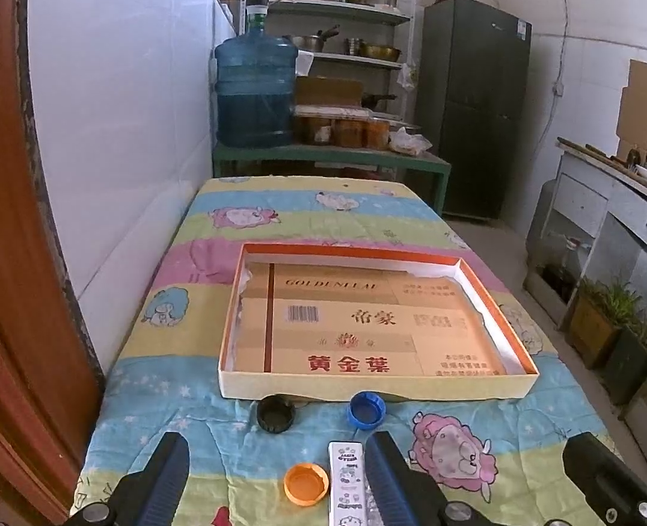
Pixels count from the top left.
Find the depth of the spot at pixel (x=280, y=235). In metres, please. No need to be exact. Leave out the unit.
0.58
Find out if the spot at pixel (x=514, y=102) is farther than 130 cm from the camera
Yep.
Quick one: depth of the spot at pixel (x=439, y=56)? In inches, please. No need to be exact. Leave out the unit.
75
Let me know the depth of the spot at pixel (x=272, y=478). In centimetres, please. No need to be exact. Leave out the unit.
23
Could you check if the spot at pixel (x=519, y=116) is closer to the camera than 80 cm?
Nope.
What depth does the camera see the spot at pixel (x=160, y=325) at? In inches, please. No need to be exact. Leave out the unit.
14
